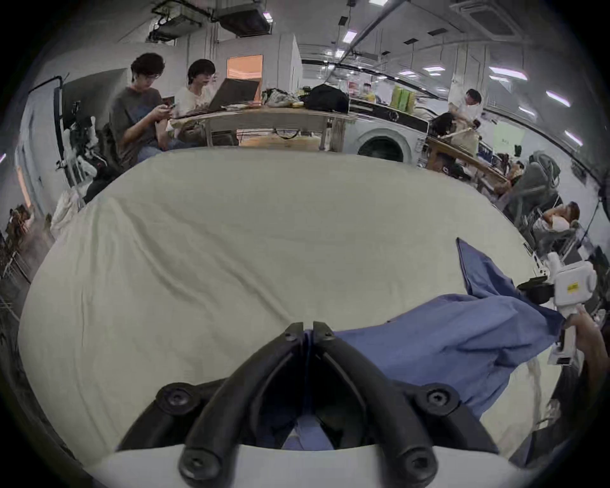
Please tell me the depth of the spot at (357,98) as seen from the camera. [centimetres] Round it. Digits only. 89
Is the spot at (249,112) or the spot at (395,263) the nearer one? spot at (395,263)
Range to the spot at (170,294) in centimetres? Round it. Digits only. 19
